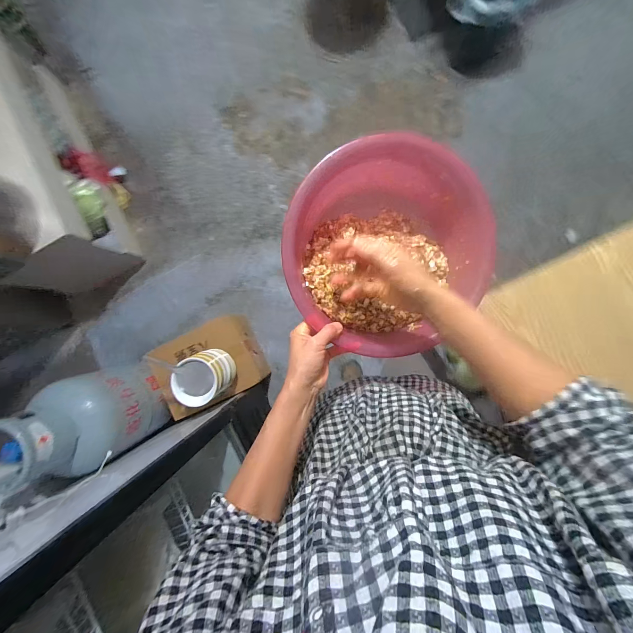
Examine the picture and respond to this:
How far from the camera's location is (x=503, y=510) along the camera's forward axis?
0.21 metres

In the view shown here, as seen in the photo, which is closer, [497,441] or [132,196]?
[497,441]

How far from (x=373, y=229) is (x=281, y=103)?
123.6 cm

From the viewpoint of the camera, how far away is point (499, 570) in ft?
0.58

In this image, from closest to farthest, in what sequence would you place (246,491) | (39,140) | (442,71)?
(246,491)
(39,140)
(442,71)

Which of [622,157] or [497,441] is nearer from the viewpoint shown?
[497,441]

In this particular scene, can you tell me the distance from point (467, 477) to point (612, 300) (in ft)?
1.94

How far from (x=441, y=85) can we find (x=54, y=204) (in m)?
1.65

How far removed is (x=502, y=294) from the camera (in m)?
0.59

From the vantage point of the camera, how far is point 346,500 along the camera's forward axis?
0.26 metres

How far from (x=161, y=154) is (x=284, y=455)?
1.60m

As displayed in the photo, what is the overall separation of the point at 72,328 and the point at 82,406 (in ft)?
2.73

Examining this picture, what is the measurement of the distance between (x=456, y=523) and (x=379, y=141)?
1.468 feet

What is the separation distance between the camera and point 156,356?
1.17 meters

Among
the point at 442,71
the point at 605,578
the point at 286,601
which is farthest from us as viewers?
the point at 442,71

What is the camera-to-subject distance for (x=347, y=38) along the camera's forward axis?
4.301 feet

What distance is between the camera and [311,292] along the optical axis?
46.7 cm

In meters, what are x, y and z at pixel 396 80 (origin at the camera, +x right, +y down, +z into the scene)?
(0.370, -1.085, 1.338)

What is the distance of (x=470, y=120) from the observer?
4.812 feet

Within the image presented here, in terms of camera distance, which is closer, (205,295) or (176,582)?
(176,582)

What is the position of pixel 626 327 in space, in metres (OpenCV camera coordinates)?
(0.612, 0.021, 0.575)

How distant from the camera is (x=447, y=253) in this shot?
1.712 feet

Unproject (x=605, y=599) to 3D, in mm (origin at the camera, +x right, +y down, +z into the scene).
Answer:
(142, 139, 143)
